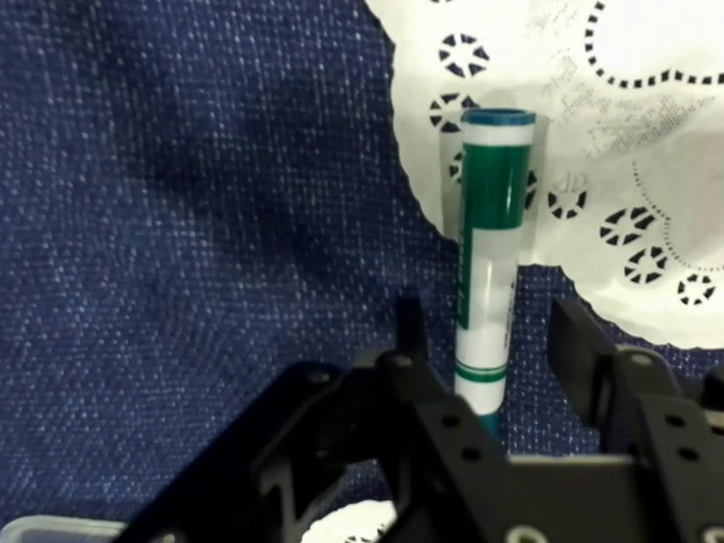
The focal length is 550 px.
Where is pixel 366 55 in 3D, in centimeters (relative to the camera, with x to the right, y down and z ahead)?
(0.1, -6.2, 15.8)

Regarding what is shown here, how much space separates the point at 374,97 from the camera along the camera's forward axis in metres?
0.162

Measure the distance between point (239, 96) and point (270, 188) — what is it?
1.12 inches

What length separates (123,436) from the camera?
219 mm

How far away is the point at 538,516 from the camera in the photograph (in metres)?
0.073

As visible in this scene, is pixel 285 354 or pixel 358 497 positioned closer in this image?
pixel 285 354

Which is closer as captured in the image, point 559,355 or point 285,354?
point 559,355

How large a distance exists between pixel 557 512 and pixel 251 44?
142 mm

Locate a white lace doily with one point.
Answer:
[711, 173]

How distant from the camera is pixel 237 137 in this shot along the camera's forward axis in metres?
0.171

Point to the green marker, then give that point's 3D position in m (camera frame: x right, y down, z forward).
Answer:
[492,286], at (0.039, 0.005, 0.164)

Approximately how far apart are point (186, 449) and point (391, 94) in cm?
15.5

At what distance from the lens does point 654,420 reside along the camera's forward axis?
95 mm

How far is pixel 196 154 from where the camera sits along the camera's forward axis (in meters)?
0.174

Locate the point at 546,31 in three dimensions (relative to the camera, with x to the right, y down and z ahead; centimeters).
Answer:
(5.1, -6.6, 15.0)

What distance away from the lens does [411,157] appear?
0.167 metres

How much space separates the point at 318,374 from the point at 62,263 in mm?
122

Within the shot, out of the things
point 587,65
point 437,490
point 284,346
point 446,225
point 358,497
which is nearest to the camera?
point 437,490

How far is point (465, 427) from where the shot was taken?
9.5cm
